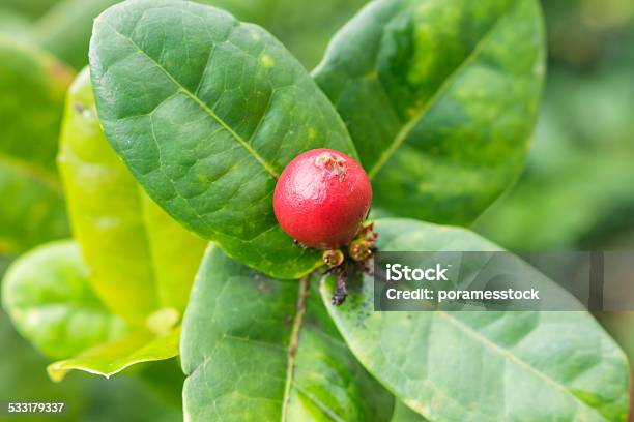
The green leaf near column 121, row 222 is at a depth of 15.0 centimetres.
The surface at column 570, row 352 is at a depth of 12.5 centimetres.
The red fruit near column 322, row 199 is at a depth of 11.6 centimetres.
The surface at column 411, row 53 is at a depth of 14.3 centimetres.
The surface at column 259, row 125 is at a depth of 12.3 centimetres.
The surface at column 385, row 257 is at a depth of 13.2 centimetres.
